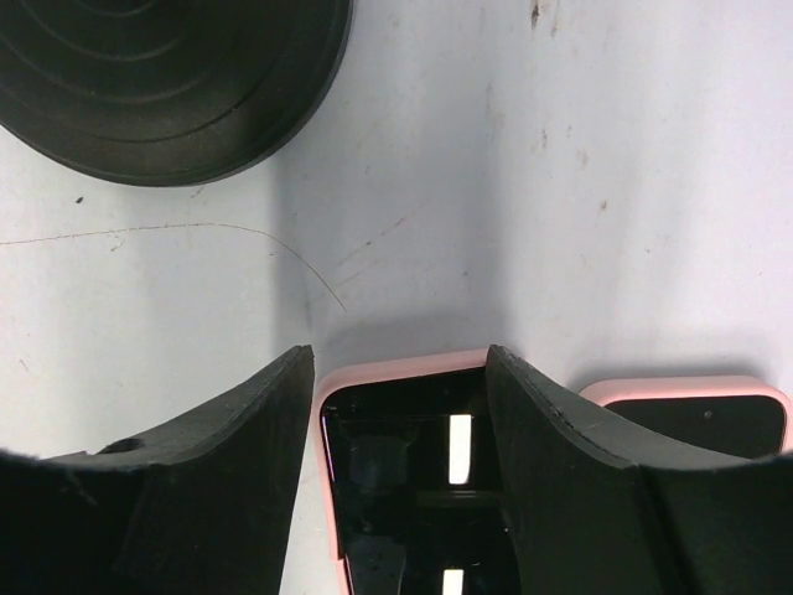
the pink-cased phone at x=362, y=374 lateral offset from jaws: Left by 1.2 cm.
